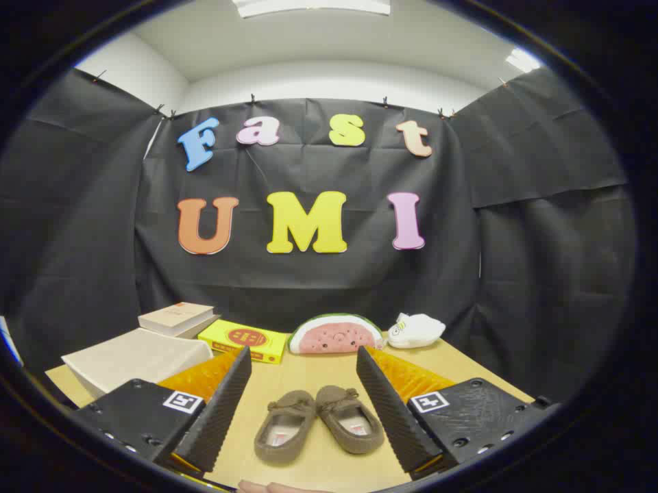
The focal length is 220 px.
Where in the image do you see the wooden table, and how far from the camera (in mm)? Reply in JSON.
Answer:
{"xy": [306, 373], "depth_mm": 502}

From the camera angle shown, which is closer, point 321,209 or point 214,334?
point 214,334

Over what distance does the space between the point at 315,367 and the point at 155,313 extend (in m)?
0.583

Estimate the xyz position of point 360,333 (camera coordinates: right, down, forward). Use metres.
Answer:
(0.103, 0.310, 0.634)

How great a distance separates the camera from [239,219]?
3.316 feet

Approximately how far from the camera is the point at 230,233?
0.997 meters

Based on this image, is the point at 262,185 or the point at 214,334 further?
the point at 262,185

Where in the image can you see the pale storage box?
(134, 359)

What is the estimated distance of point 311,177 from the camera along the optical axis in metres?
1.035

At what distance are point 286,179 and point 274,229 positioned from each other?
0.296 m

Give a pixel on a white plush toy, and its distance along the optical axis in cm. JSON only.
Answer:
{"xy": [415, 330], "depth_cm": 58.6}

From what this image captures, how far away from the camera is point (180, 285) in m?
0.912

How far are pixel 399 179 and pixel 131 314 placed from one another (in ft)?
5.411

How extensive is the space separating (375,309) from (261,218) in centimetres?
72.7

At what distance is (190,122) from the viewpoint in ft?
3.499

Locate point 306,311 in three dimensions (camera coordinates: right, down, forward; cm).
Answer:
(-9.9, 33.4, 94.3)

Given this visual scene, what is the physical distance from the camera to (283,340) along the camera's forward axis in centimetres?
64.8

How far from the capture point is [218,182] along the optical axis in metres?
1.051

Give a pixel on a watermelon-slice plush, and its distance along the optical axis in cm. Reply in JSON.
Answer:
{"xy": [336, 335], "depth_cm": 62.5}

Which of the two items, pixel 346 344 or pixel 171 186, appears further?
pixel 171 186

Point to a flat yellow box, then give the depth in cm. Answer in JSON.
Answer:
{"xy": [244, 339], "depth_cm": 59.0}

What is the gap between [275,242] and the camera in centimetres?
99.3
